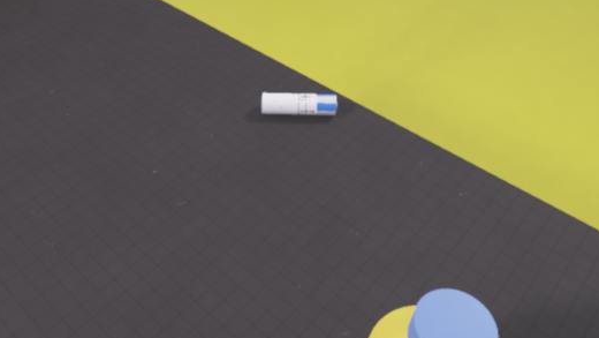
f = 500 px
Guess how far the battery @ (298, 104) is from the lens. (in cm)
Maybe 43.7 cm.
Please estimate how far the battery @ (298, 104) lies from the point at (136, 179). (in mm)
Approximately 151 mm.
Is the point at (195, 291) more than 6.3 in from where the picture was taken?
Yes
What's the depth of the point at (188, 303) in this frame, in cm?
Somewhere near 31.8 cm.
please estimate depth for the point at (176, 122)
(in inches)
Roughly 17.2 in from the viewpoint.
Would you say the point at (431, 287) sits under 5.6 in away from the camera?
No
